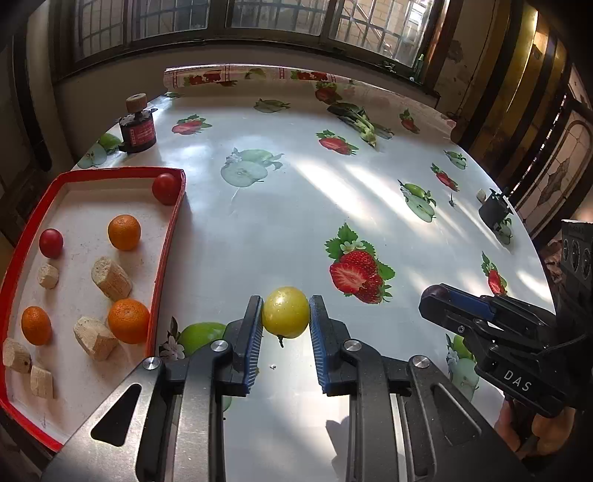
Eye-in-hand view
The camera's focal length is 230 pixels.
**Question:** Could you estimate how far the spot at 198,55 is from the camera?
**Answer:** 91 centimetres, roughly.

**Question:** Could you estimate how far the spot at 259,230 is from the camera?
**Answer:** 23 centimetres, roughly.

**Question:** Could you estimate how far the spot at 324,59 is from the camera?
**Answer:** 94 centimetres, roughly.

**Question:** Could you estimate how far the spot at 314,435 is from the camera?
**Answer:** 13 centimetres, roughly.

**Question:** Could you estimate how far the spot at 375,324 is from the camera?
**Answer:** 19 centimetres, roughly.

